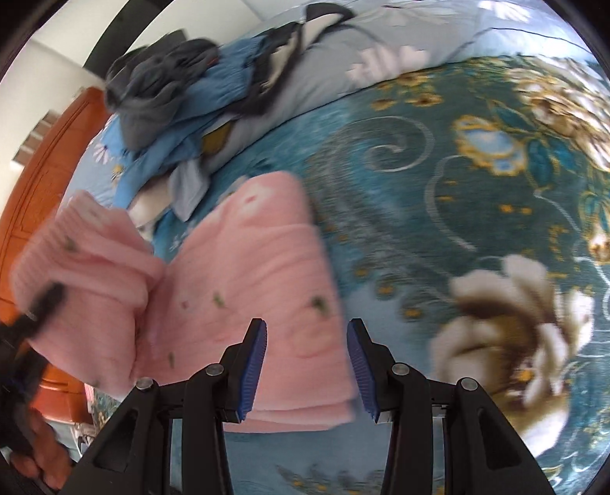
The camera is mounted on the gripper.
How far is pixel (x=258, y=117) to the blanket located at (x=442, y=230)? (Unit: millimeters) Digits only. 293
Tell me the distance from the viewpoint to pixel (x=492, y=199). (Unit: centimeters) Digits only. 14.4
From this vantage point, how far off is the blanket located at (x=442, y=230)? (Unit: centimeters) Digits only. 16.5
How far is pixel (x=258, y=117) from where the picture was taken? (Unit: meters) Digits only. 0.315
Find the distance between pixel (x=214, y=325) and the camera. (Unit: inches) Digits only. 7.8
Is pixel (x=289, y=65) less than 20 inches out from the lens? yes
